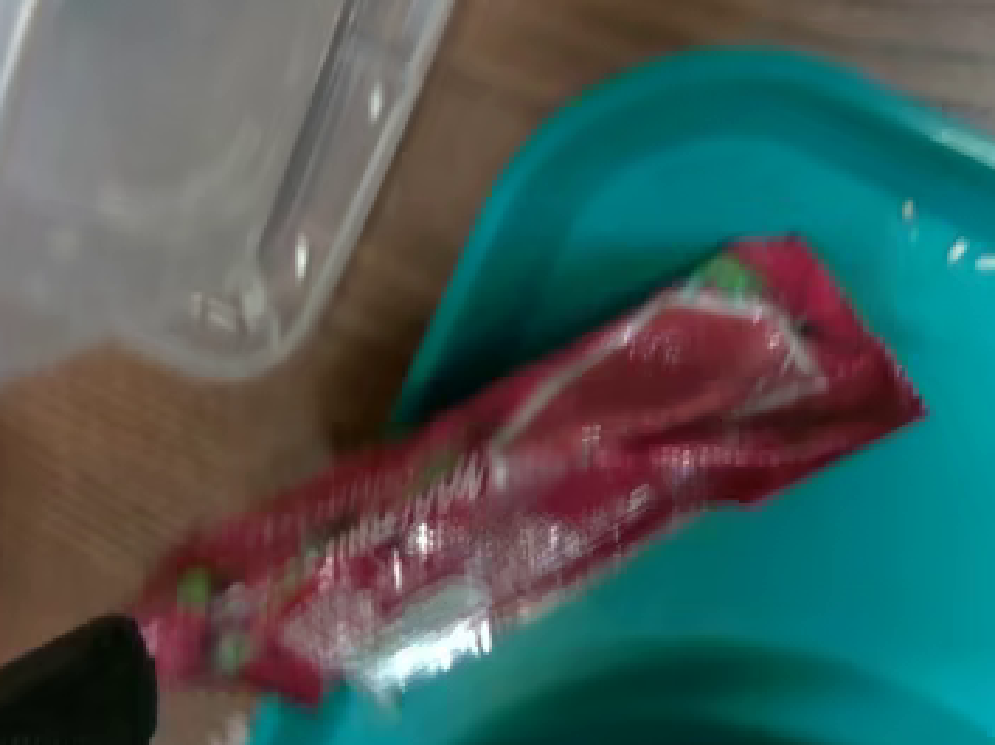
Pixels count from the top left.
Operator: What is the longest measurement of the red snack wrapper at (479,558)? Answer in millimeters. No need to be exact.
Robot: about 133 mm
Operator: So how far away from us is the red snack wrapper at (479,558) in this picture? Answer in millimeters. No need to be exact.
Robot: about 174 mm
